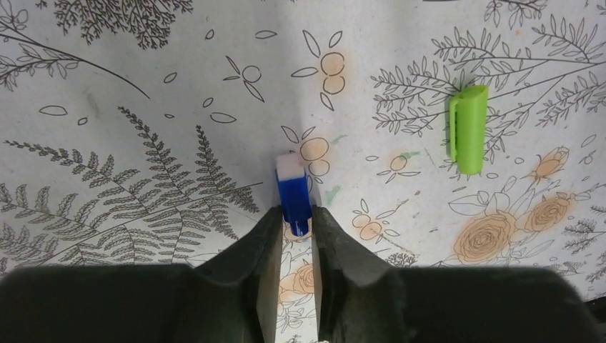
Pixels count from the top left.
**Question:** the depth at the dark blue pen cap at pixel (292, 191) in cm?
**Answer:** 13.2 centimeters

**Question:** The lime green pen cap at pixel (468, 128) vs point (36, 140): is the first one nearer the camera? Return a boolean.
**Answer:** false

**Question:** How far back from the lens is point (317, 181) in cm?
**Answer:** 14.5 centimeters

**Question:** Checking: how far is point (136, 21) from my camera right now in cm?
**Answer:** 10.1 centimeters

